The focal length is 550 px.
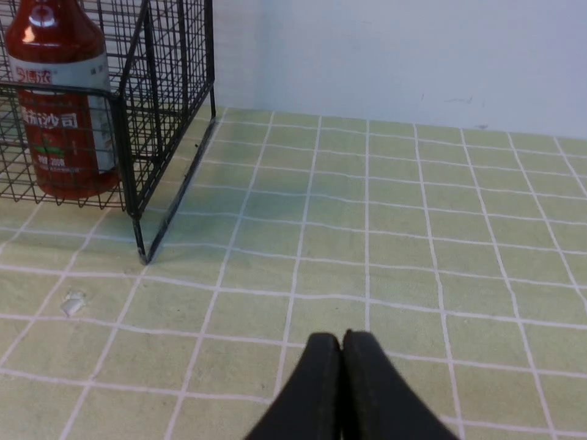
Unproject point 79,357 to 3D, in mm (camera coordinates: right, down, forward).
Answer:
(-119, 77, 317)

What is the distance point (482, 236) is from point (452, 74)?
196 millimetres

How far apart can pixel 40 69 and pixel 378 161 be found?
0.294 m

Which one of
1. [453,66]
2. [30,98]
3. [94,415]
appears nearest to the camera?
[94,415]

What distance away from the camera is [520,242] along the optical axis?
0.415 m

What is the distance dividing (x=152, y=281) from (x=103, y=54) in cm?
14.2

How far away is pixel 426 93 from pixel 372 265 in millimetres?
242

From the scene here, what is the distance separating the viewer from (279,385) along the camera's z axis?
0.303m

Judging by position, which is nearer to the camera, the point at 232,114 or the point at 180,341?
the point at 180,341

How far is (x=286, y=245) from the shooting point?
1.326 feet

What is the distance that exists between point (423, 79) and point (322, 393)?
1.650ft

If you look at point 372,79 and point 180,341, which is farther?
point 372,79

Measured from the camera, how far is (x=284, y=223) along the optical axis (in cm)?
42.5

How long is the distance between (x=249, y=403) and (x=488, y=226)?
0.242 m

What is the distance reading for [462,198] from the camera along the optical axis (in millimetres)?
463

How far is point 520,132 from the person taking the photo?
1.849ft

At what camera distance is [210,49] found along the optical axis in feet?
1.700

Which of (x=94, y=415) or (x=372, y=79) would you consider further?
(x=372, y=79)

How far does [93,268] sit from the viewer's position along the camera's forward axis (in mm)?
377

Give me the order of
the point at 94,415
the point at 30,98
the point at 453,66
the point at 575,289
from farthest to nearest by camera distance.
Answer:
the point at 453,66 > the point at 575,289 > the point at 30,98 > the point at 94,415

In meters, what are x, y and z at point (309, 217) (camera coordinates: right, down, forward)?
(0.013, -0.002, 0.432)

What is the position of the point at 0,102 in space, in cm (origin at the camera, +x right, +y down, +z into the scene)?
(-28.6, -11.5, 56.6)

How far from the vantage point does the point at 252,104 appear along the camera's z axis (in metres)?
0.583
